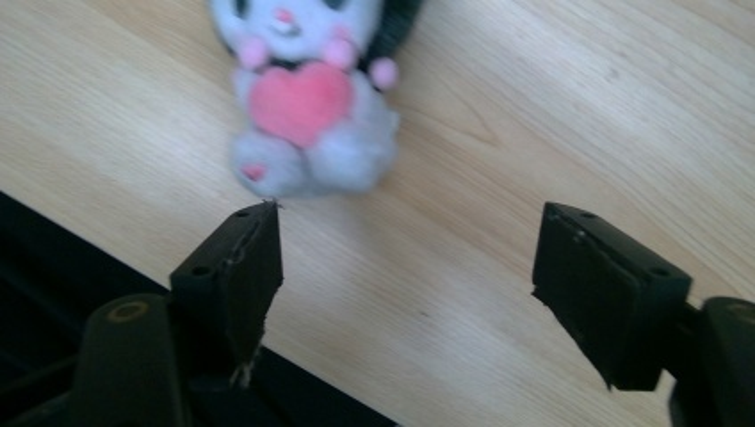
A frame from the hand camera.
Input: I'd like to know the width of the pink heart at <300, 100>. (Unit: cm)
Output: About 2.6 centimeters across.
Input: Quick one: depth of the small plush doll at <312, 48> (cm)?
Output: Estimated at 11.5 centimeters.
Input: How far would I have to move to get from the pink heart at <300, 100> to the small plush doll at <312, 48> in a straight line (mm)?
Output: The distance is about 18 millimeters.
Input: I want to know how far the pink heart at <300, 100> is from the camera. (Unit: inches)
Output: Somewhere near 4.4 inches.
